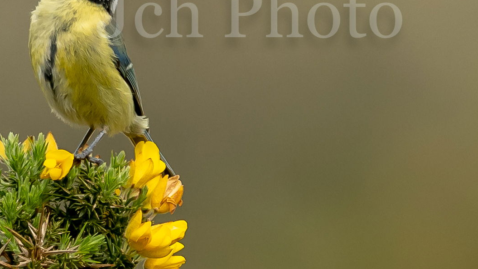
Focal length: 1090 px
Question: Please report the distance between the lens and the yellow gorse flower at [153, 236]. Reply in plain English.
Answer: Depth: 17.1 in.

